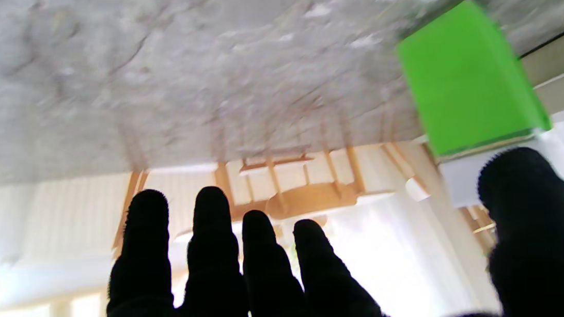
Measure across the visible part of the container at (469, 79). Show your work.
Real size ≈ 9.4 cm
Edges: (442, 14), (495, 146)
Size in the image = sqrt((495 - 442)^2 + (146 - 14)^2) = 142 px
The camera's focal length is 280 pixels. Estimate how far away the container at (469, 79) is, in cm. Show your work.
Depth = focal length * real size / size in the image = 280 * 9.4 / 142 = 18.5 cm
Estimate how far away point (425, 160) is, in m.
0.65
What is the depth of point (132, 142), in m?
0.34
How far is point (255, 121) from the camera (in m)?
0.36
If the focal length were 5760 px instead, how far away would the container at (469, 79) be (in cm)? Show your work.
Depth = focal length * real size / size in the image = 5760 * 9.4 / 142 = 381.3 cm
